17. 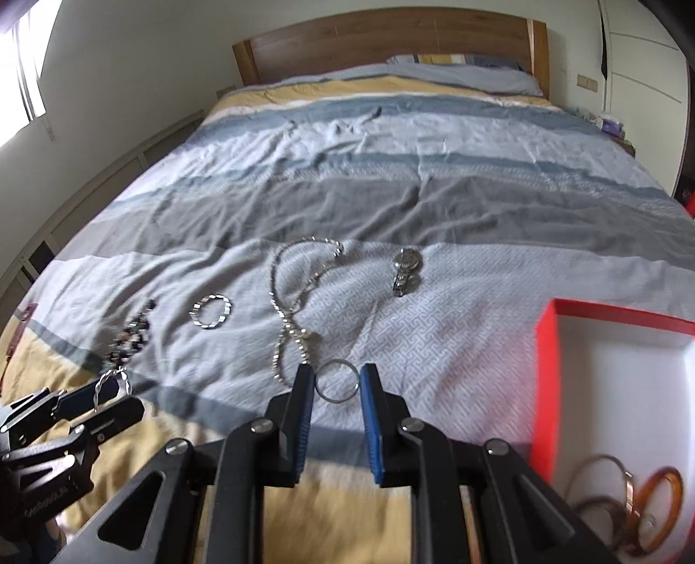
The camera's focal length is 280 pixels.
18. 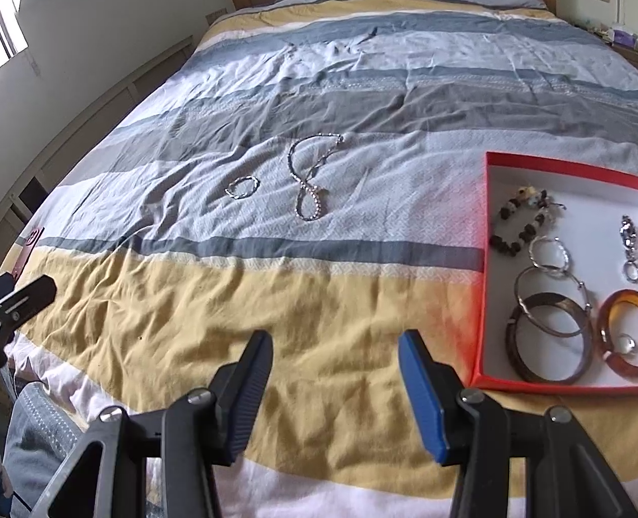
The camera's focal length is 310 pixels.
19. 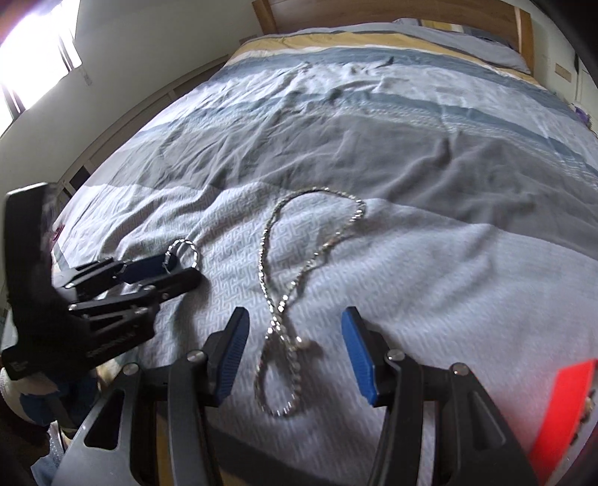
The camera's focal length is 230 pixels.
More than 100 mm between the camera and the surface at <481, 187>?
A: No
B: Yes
B

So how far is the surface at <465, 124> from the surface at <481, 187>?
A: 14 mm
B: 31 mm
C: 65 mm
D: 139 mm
D

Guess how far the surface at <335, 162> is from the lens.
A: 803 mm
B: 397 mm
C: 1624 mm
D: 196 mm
D

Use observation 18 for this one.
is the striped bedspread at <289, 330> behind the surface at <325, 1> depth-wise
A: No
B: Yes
A

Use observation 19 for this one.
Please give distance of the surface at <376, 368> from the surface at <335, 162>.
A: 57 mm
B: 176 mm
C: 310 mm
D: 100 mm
B

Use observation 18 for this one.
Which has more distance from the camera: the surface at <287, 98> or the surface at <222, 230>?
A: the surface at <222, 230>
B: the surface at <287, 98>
B

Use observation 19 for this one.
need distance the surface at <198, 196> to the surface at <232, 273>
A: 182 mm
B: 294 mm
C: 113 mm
C

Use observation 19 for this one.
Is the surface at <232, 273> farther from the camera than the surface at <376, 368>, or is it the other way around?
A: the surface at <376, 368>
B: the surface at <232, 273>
B

